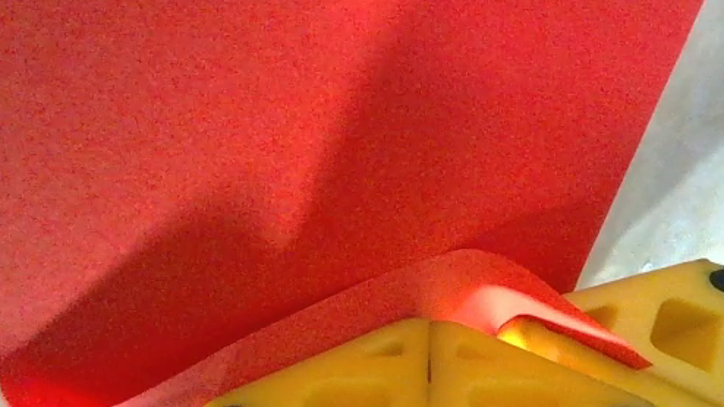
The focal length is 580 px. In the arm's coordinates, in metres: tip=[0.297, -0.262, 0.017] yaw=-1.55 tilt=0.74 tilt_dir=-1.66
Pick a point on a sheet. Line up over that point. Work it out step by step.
Sheet: at (333, 47)
Going straight down, the gripper lands at: (421, 341)
Offset right in the image ≈ -0.013 m
Offset up in the image ≈ 0.054 m
Image right, in the arm's axes = (cos(yaw), sin(yaw)) = (cos(-1.55), sin(-1.55)) = (0.021, -1.000)
Image up, in the arm's axes = (-sin(yaw), cos(yaw)) = (1.000, 0.021)
Move = offset right × image right + offset up × image up = -0.013 × (0.021, -1.000) + 0.054 × (1.000, 0.021) = (0.054, 0.014) m
Target = tip + move = (0.297, -0.262) + (0.054, 0.014) = (0.351, -0.248) m
Length of the move = √(0.054² + 0.014²) = 0.056 m
Lined up before the move (within 0.02 m)? 0.056 ≥ 0.02, so no
